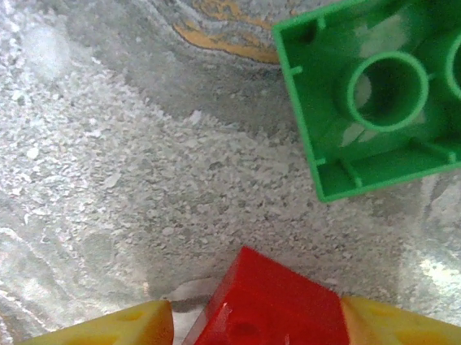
[request] After rotating the photo 90 degrees clockwise, is the upturned green hollow brick at [373, 173] lower or higher than the red studded plastic brick at [259, 332]?
[reply] lower
[request] So that the arms' paths don't cross, which object should the right-hand arm in the image handle, the upturned green hollow brick at [373, 173] or the red studded plastic brick at [259, 332]?
[reply] the upturned green hollow brick
